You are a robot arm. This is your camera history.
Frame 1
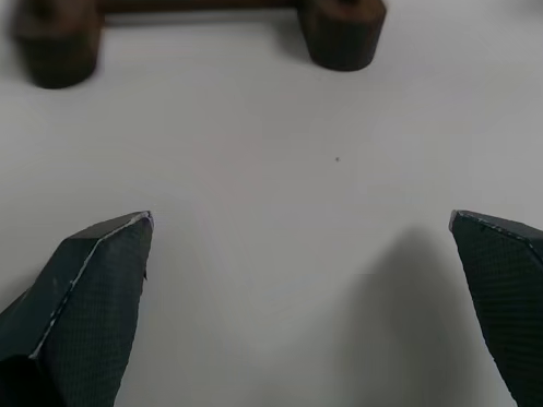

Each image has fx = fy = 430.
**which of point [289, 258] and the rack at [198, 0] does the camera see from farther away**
rack at [198, 0]

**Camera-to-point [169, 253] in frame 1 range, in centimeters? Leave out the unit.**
10.6

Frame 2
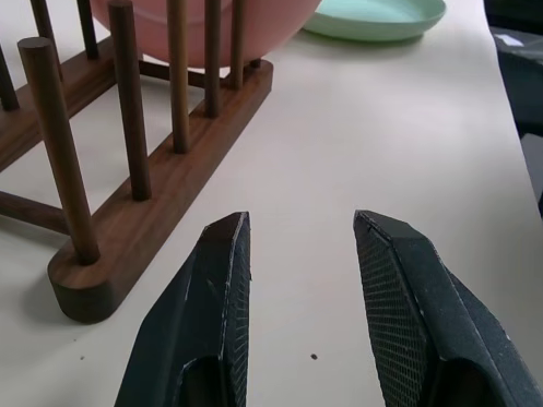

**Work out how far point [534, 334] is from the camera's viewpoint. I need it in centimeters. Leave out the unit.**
17.5

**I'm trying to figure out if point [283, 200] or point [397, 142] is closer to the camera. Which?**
point [283, 200]

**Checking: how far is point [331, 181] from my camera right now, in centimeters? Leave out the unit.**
23.5

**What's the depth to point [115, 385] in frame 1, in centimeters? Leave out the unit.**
7.8

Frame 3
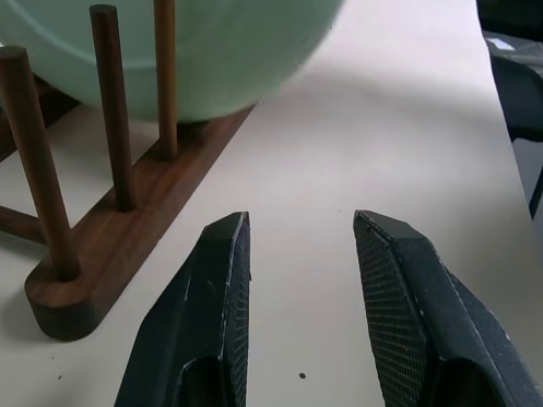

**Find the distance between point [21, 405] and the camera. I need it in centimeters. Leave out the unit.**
13.2

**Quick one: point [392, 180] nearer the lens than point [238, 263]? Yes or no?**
No

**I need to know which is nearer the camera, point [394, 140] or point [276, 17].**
point [276, 17]

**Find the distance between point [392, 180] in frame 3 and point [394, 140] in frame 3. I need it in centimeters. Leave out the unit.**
4.5

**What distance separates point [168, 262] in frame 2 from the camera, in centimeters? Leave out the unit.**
18.2

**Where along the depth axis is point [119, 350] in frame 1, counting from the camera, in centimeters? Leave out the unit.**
8.0

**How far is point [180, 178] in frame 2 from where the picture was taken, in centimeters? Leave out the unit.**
19.6

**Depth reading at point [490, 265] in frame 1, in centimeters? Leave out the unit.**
8.6

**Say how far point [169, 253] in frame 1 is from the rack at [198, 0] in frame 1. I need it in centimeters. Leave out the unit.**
10.3

